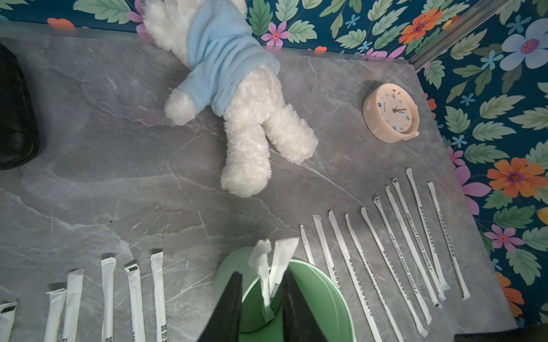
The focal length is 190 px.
the storage container at pixel [323, 296] offset from the jaw tips along pointing direction: 4.2 centimetres.
the storage container at pixel [323, 296] vertical misalignment, end effector frame: Down 8.0 centimetres.
the storage container at pixel [323, 296] horizontal side vs hand: Right.
